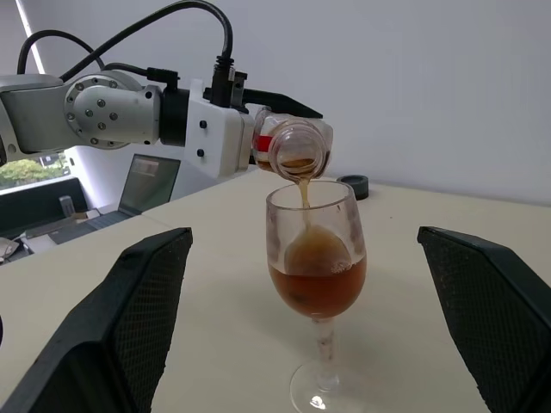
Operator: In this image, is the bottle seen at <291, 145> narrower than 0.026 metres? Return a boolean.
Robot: False
